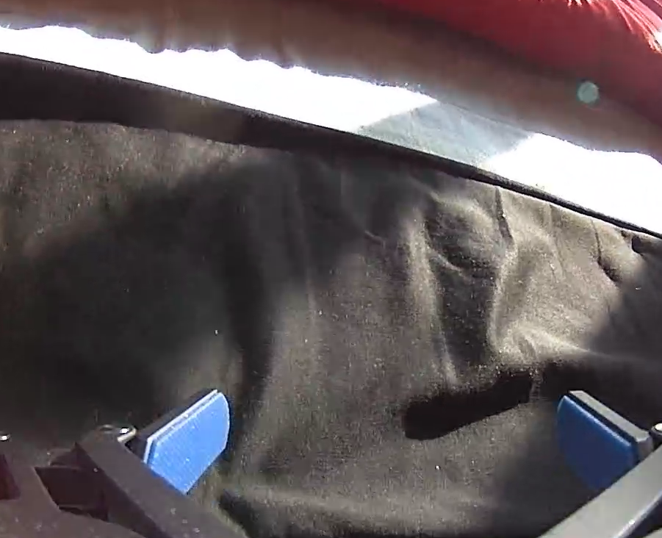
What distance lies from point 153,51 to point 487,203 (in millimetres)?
210

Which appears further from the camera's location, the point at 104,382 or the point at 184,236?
the point at 184,236

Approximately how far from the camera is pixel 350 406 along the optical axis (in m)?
0.190

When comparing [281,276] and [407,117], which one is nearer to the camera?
[281,276]

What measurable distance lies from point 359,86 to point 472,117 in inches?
3.57

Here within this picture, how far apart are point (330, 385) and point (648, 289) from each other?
24.9 cm

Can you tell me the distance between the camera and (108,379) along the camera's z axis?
16.2cm

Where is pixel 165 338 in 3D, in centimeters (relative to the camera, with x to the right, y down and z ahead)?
(-5.7, 2.3, 18.0)

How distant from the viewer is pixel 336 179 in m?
0.266

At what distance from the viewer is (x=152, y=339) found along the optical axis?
17.8cm

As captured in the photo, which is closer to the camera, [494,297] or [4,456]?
[4,456]

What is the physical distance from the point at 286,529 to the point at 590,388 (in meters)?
0.165

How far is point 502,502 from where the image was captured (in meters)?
0.177

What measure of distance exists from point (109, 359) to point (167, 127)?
125mm

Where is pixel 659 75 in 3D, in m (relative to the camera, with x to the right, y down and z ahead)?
(0.382, -0.232, 0.532)

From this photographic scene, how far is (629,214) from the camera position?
38.4 centimetres

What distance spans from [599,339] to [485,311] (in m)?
0.078

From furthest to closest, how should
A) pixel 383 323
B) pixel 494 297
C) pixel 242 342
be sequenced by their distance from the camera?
pixel 494 297, pixel 383 323, pixel 242 342

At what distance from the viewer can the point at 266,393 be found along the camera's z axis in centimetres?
18.2

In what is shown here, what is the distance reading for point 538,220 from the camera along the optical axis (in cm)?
31.4

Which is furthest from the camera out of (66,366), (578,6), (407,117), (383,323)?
(578,6)

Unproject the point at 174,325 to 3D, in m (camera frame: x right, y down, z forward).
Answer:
(-0.055, 0.019, 0.185)

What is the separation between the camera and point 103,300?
0.179 metres
